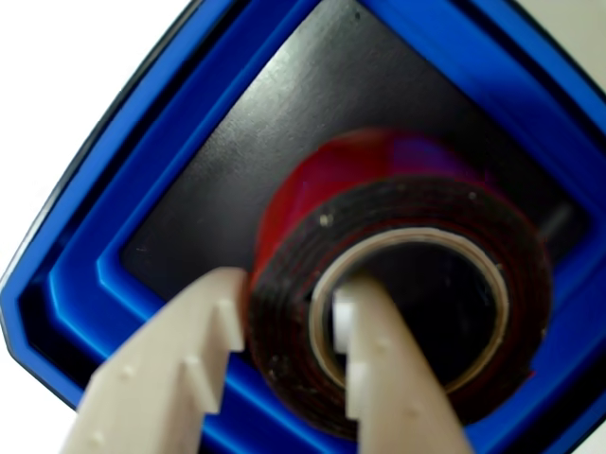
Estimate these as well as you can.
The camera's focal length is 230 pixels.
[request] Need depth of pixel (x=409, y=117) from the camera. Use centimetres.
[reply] 15.1 centimetres.
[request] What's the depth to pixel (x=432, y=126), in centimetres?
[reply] 15.1 centimetres.
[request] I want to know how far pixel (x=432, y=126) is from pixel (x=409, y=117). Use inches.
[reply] 0.6 inches.
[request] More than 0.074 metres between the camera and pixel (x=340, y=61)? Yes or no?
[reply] Yes.
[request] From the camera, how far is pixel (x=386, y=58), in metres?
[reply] 0.145 metres.
